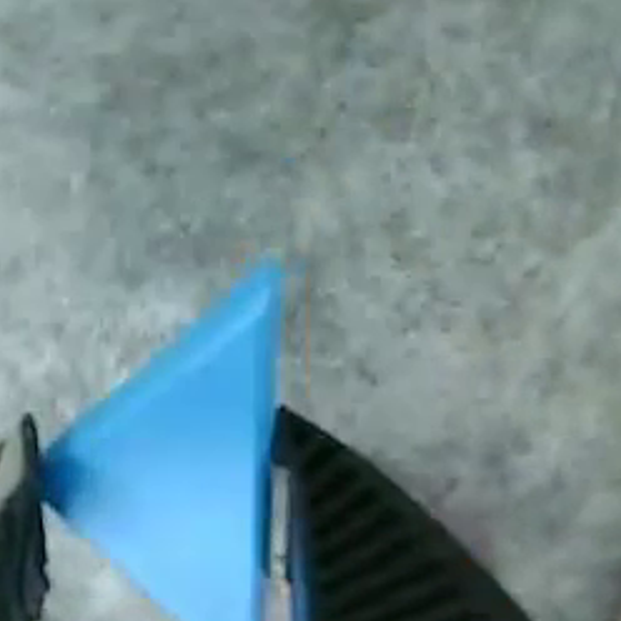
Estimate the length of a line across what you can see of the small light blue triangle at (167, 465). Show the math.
Real size ≈ 2.4 cm
Edge pixels: (46, 457), (268, 472)
Size in pixels = √((268 − 46)² + (472 − 457)²) = 223 px
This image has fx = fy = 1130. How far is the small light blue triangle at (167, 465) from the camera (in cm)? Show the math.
Depth = focal length × real size / size in pixels = 1130 × 2.4 / 223 = 12.2 cm
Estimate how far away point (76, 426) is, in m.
0.122
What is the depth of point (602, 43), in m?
0.131
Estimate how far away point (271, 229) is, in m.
0.140
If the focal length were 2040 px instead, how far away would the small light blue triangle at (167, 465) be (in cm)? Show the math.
Depth = focal length × real size / size in pixels = 2040 × 2.4 / 223 = 22.0 cm
